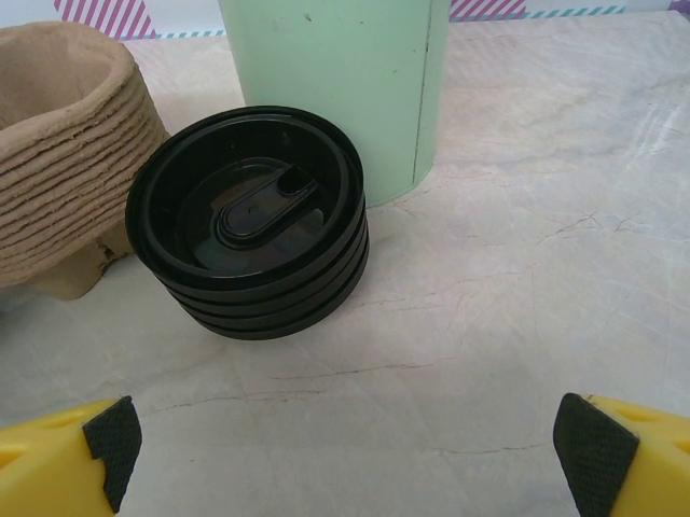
Input: Relative to the camera, is the round black plastic lids at (248, 214) nearer than the point at (651, 457)? Return a boolean.
Output: false
Input: Relative to the camera, is the point at (533, 21) nearer than the point at (102, 145)? Return a boolean.
Output: false
Input: Relative to the camera, is the point at (376, 466) nearer than the point at (617, 86)? Return a boolean.
Output: true
Input: Depth to the point at (346, 256), please. Reply in plain English.
Output: It's roughly 6.1 inches from the lens.
Input: Compute the norm of the vector from the round black plastic lids at (248, 214) to the point at (376, 466). Reply in plain English.
Output: Close to 4.2 inches.
Input: Quick check: how far is the point at (102, 145) from the point at (617, 86)? Reply in plain English.
Output: Just about 12.4 inches.
Input: Can you estimate how far the point at (651, 457) is from the point at (461, 387)? Reply in plain English.
Output: Estimated: 3.9 inches.
Input: Compute the depth of the point at (461, 387) in camera coordinates. Reply in plain English.
Output: Depth: 6.4 inches.
